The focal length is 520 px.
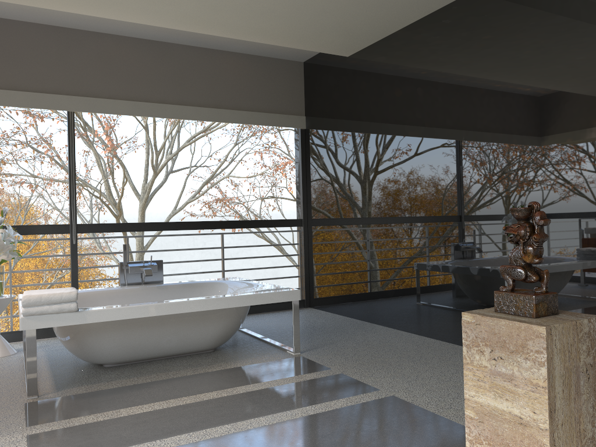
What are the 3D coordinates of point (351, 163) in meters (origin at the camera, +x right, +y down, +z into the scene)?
(0.57, -0.58, 5.46)

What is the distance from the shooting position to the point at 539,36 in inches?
138

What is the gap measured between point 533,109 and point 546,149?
0.30 meters

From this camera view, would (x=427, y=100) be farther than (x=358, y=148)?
No

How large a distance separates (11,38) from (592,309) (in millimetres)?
5269

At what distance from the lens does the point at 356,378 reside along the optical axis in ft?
11.1

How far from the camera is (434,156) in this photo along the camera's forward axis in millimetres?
4389

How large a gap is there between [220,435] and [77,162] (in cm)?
514

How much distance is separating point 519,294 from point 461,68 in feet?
9.39

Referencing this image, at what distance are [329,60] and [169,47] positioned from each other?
1.75 meters

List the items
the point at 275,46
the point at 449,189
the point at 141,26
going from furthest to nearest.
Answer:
1. the point at 275,46
2. the point at 141,26
3. the point at 449,189

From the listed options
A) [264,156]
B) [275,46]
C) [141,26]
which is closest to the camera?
[141,26]

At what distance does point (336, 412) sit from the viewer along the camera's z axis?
2783 mm

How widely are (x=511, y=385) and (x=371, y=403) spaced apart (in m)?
1.40

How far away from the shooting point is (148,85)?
5399mm

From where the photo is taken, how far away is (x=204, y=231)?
285 inches

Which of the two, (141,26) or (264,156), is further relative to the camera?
(264,156)

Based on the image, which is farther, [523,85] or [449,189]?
[449,189]

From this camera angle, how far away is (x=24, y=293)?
10.8 feet

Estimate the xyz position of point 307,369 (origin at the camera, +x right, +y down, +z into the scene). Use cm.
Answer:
(6, 106, 361)

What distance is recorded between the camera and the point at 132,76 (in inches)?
210

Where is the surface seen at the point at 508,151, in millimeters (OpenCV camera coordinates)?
(1525, -482, 3731)

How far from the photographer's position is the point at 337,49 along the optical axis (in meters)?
5.23
